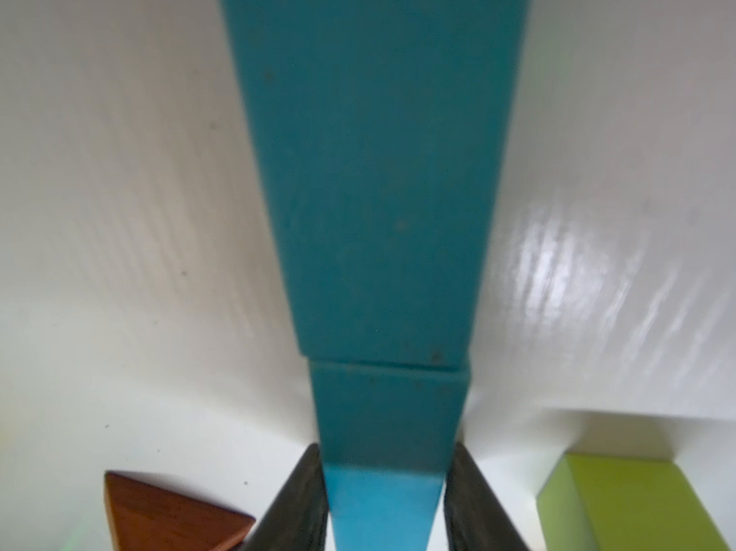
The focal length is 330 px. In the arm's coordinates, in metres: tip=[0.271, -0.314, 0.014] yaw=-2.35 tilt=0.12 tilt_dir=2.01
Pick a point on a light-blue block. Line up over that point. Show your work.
Light-blue block: at (384, 511)
Spot straight below the gripper: (387, 461)
Error right in the picture ≈ -0.001 m
Error up in the picture ≈ -0.005 m
Picture right, in the arm's axes = (cos(yaw), sin(yaw)) = (cos(-2.35), sin(-2.35)) = (-0.703, -0.711)
Picture up, in the arm's axes = (-sin(yaw), cos(yaw)) = (0.711, -0.703)
Move = error right × picture right + error up × picture up = -0.001 × (-0.703, -0.711) + (-0.005) × (0.711, -0.703) = (-0.003, 0.004) m
New position = tip + move = (0.271, -0.314) + (-0.003, 0.004) = (0.268, -0.310) m
Length of the move = √((-0.003)² + 0.004²) = 0.005 m
Lined up before moving (within 0.02 m)? 0.005 < 0.02, so yes
